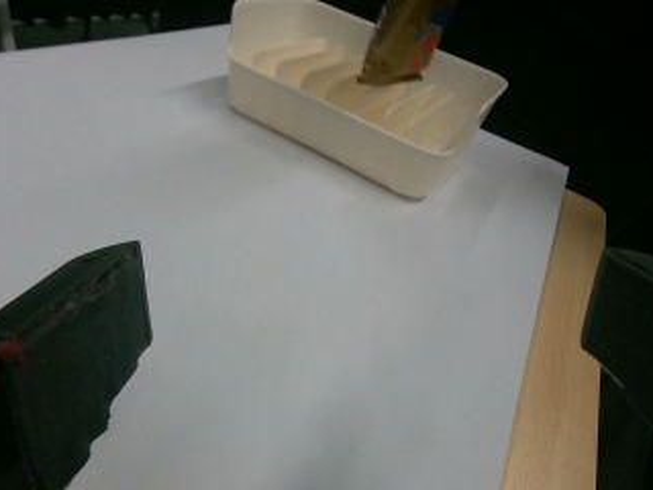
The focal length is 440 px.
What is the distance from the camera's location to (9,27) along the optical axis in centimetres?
144.2

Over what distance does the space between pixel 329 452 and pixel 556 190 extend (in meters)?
0.411

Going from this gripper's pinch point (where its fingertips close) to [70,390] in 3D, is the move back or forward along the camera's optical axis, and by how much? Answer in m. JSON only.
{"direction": "back", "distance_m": 0.048}

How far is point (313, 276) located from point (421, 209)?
0.463 feet

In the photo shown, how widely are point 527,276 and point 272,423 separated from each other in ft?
0.769

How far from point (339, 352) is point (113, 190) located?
0.180 metres

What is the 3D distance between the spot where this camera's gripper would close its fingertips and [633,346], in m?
0.058

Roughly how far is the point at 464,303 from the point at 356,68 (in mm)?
251

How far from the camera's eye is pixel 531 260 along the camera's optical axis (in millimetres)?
356

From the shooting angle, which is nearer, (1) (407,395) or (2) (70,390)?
(2) (70,390)

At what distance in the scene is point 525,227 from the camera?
0.396m

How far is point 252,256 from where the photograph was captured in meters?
0.272

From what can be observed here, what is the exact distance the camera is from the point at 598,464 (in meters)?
0.260

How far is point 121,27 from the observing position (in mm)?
2110

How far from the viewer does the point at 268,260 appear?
27.3 centimetres

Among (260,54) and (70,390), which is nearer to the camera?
(70,390)

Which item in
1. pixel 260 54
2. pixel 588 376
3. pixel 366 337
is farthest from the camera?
pixel 260 54

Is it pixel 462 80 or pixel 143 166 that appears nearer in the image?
pixel 143 166

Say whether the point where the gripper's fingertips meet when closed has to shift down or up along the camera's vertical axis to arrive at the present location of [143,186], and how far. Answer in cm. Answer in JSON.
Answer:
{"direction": "up", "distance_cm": 4.6}

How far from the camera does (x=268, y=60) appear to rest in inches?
15.24

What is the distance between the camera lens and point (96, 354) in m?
0.070

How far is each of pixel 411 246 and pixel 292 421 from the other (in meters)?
0.169

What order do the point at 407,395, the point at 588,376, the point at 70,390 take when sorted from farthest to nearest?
1. the point at 588,376
2. the point at 407,395
3. the point at 70,390

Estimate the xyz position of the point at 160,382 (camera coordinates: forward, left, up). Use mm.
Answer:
(193, 73, -61)

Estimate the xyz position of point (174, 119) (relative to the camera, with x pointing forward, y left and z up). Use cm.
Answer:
(37.9, 13.1, 10.8)

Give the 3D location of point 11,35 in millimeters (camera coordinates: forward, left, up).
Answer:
(1458, 1058, 703)

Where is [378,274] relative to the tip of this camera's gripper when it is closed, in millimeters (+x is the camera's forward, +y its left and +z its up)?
(178, -24, -13)
